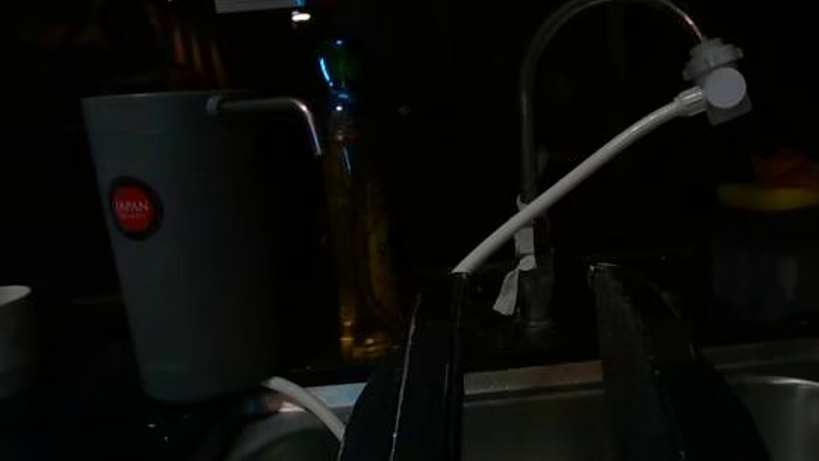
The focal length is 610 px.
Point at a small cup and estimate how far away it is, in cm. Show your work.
Location: (18, 342)
Endpoints: (18, 286), (18, 390)
Span in pixels = 390 − 286 = 104 px
Actual span ≈ 8.9 cm
Distance = focal length × actual span ÷ span in pixels = 610 × 8.9 ÷ 104 = 52.2 cm
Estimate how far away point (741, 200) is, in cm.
55.4
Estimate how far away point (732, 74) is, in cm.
41.2
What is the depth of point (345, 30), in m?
0.56
